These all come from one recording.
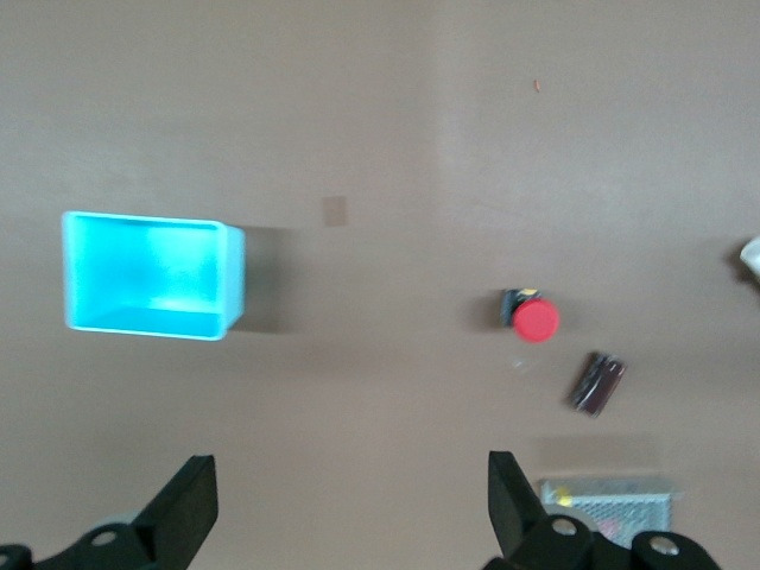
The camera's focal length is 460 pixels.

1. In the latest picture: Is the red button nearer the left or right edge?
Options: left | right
right
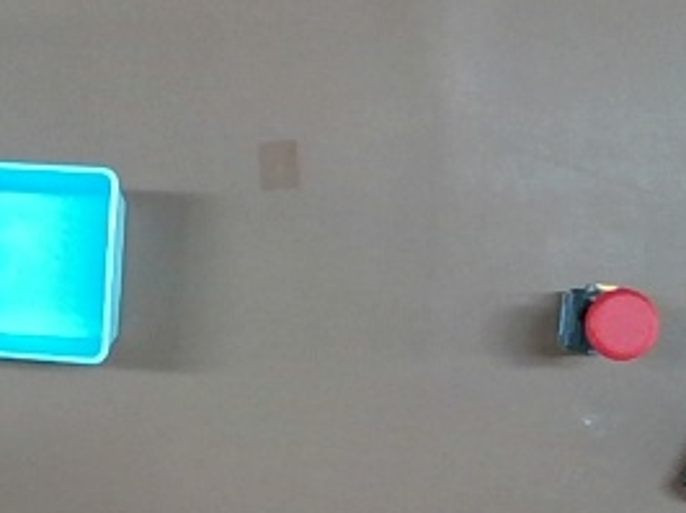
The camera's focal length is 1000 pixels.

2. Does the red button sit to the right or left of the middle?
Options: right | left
right
